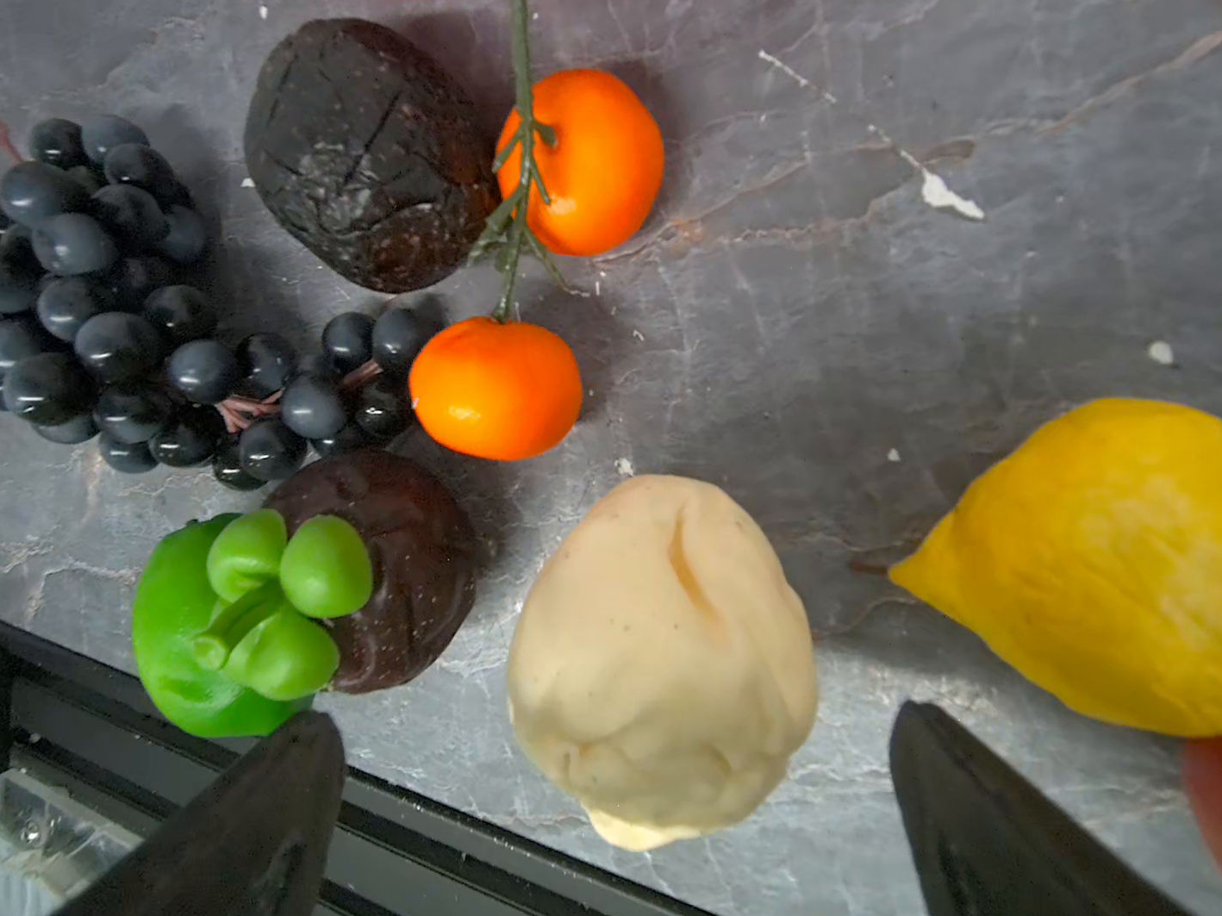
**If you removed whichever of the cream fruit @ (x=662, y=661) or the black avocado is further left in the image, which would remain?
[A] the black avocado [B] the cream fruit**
[B] the cream fruit

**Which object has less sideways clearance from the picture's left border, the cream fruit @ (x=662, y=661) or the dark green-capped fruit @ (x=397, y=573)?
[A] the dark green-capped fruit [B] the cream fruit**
[A] the dark green-capped fruit

